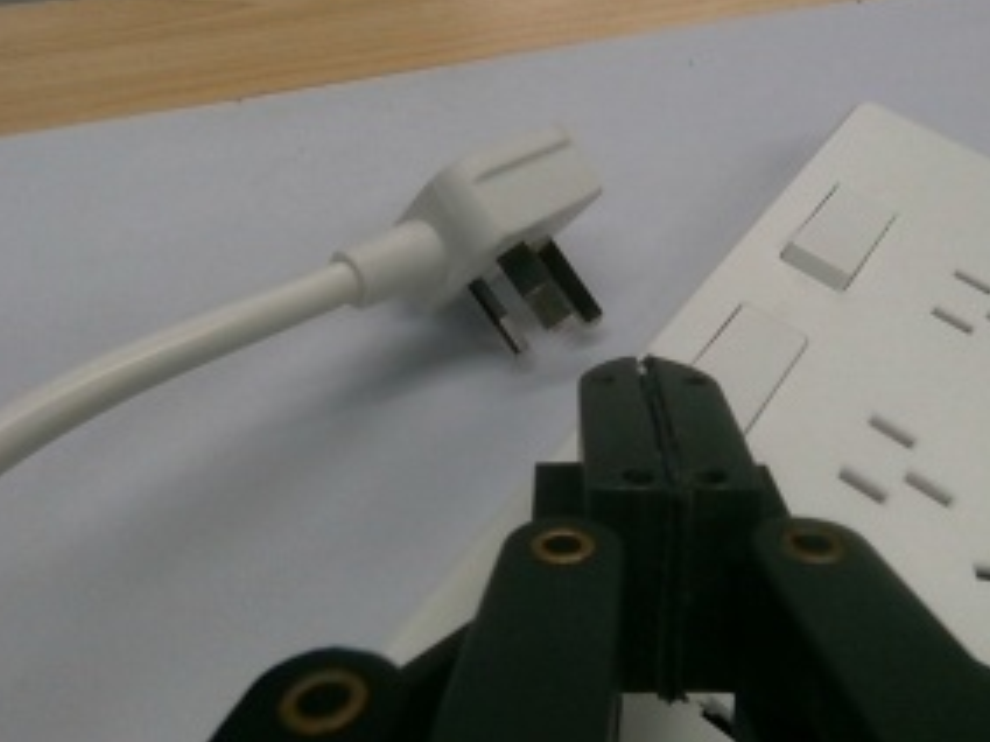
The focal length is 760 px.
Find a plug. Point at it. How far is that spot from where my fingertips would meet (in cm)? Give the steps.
Where the fingertips would meet: at (628, 432), depth ≈ 11.4 cm
Plug: at (495, 208), depth ≈ 13.2 cm
Ahead = object depth - fingertip depth = 13.2 - 11.4 = 1.8 cm
Right of the fingertips ≈ -2.2 cm
Down from the fingertips ≈ -3.8 cm
Straight-line distance = √(ahead² + right² + down²) = √(1.8² + (-2.2)² + (-3.8)²) = 4.7 cm
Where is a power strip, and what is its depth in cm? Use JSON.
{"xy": [942, 330], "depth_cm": 14.1}
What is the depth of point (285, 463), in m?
0.141
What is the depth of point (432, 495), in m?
0.140
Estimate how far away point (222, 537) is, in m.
0.132
